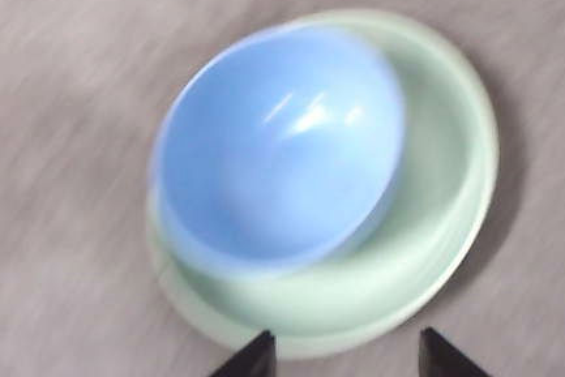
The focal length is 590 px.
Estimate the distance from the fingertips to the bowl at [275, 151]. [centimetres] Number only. 23.0
